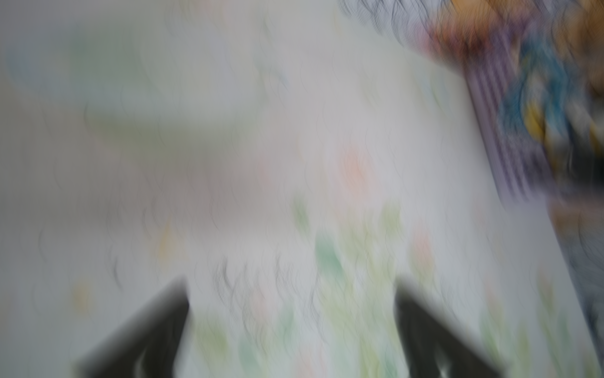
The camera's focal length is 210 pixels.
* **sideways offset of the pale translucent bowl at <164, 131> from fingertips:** left by 5.2 in
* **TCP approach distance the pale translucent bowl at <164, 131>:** 6.3 in
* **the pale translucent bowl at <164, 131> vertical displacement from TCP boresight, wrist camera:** up by 1.3 in
